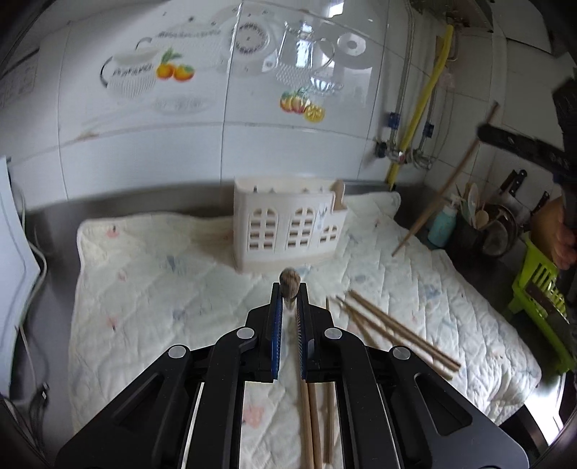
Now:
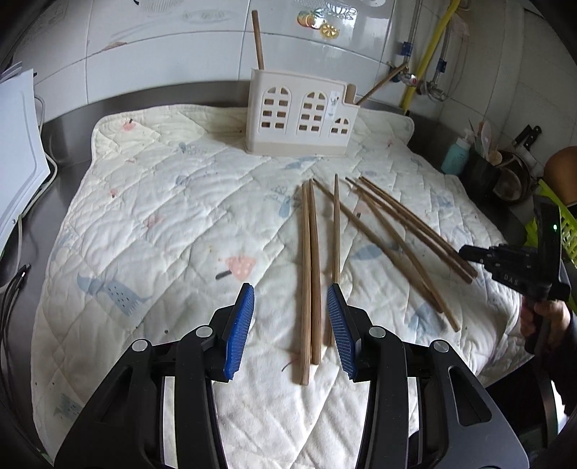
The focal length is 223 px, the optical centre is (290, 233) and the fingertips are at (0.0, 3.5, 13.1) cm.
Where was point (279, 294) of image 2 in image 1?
[286, 434]
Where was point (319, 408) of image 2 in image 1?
out of view
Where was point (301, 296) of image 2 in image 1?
[304, 432]
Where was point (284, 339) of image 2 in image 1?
[294, 463]
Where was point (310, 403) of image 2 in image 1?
out of view
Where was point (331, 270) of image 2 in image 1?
[326, 406]
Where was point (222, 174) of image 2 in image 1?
[217, 308]
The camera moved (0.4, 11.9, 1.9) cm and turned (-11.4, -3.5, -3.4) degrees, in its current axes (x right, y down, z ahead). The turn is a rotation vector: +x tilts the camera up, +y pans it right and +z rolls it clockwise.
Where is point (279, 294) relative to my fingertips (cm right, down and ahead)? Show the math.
Same point in image 1: (286, 434)
Lens distortion: too large to triangulate
Depth by eye ≈ 17.5 cm
Right of the camera = (x - centre x) · depth / focal length = (279 - 290) · 17.5 / 223 = -0.9 cm
Down from the camera = (y - centre y) · depth / focal length = (294 - 233) · 17.5 / 223 = 4.8 cm
From the fingertips = (right, down, depth) - fingertips = (-0.9, 4.8, 17.5) - (0.0, 3.5, 13.1) = (-0.9, 1.3, 4.4) cm
Would the fingertips close on that exact spot? no
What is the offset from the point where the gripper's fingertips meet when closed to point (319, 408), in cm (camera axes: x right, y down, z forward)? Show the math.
Same point in image 1: out of view, so can't triangulate
Depth by eye ≈ 11.3 cm
Right of the camera ≈ 1.9 cm
Down from the camera ≈ 11.6 cm
From the fingertips = (right, down, depth) - fingertips = (1.9, 11.6, 11.3) - (0.0, 3.5, 13.1) = (1.9, 8.1, -1.8) cm
Would the fingertips close on that exact spot? no
